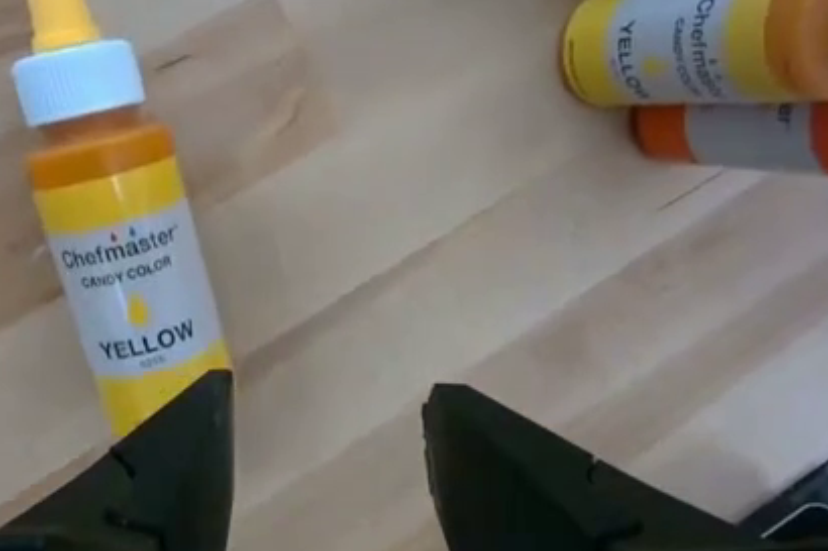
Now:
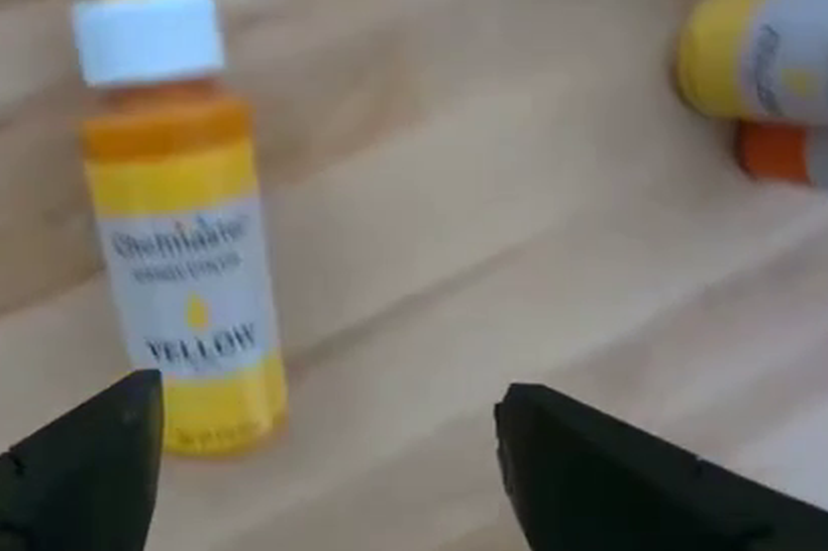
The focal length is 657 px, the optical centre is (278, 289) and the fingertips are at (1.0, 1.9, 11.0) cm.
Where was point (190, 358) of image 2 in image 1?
[136, 353]
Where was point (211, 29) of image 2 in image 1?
[130, 68]
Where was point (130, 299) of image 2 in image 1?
[81, 306]
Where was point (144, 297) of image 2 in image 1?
[91, 302]
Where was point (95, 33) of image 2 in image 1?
[31, 81]
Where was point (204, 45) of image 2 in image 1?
[126, 82]
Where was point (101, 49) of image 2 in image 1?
[37, 93]
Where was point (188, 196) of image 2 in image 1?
[121, 210]
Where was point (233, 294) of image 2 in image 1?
[168, 292]
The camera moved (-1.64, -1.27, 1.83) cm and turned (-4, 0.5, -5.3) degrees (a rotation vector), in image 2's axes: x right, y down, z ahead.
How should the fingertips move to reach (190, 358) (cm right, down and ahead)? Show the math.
Match in image 1: (136, 353)
Lens distortion: small
With the camera's turn undone = (136, 353) rotated by (4, -0.5, 5.3) degrees = (127, 293)
Parallax in y = 293 − 358 = -65 px
Pixels from centre = 293 − 289 = 4 px
Depth = (focal length × move down − pixels from centre × move ahead) / parallax = (657 × (-1.27) − 4 × 1.83) / (-65) = (-834.39 − 7.32) / (-65) = -841.71 / (-65) = 12.9 cm
Right of the camera = (x − centre x) × depth / focal length = (190 − 278) × 12.9 / 657 = -1.7 cm
Down from the camera = (y − centre y) × depth / focal length = (358 − 289) × 12.9 / 657 = 1.4 cm
Offset = (right, down, depth) − fingertips = (-1.7, 1.4, 12.9) − (1.0, 1.9, 11.0) = (-2.7, -0.5, 1.9) cm
If I closed now, would that point be between the fingertips? no
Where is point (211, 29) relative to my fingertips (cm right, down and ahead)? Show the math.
Match in image 1: (130, 68)
Lens distortion: small
With the camera's turn undone = (130, 68) rotated by (4, -0.5, 5.3) degrees = (144, 2)
Parallax in x = 144 − 211 = -67 px
Pixels from centre = 144 − 278 = -134 px
Depth = (focal length × move right − pixels from centre × move ahead) / parallax = (657 × (-1.64) − (-134) × 1.83) / (-67) = (-1077.48 − (-245.22)) / (-67) = -832.26 / (-67) = 12.4 cm
Right of the camera = (x − centre x) × depth / focal length = (211 − 278) × 12.4 / 657 = -1.3 cm
Down from the camera = (y − centre y) × depth / focal length = (29 − 289) × 12.4 / 657 = -4.9 cm
Offset = (right, down, depth) − fingertips = (-1.3, -4.9, 12.4) − (1.0, 1.9, 11.0) = (-2.3, -6.8, 1.4) cm
If I closed now, would that point be between the fingertips? no
